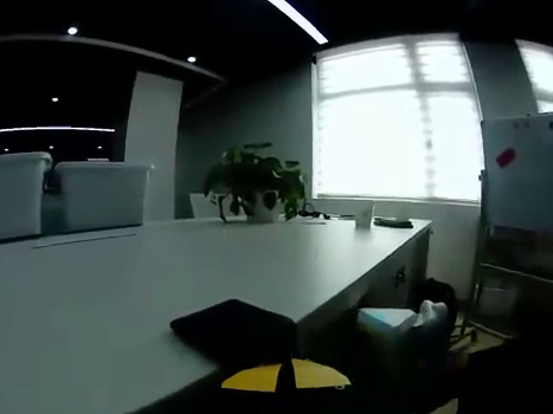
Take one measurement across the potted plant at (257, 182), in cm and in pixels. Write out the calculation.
Actual span ≈ 40.1 cm
Endpoints: (205, 182), (303, 182)
Apparent span = 303 - 205 = 98 px
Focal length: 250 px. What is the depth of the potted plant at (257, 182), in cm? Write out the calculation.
Depth = focal length · actual span / apparent span = 250 · 40.1 / 98 = 102.3 cm
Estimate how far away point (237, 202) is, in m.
1.023
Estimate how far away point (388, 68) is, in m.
2.054
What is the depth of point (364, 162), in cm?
240.6
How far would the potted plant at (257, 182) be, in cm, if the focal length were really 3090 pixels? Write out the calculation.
Depth = focal length · actual span / apparent span = 3090 · 40.1 / 98 = 1264.4 cm
